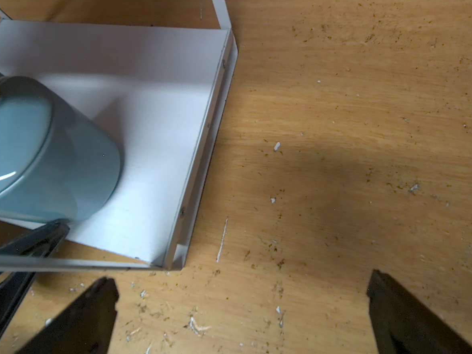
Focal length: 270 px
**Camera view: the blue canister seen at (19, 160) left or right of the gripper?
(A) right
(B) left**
B

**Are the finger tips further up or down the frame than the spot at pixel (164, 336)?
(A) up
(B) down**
A

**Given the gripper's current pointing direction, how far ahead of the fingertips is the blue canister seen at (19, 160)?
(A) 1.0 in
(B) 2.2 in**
B

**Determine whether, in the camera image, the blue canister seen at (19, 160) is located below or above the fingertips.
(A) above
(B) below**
A

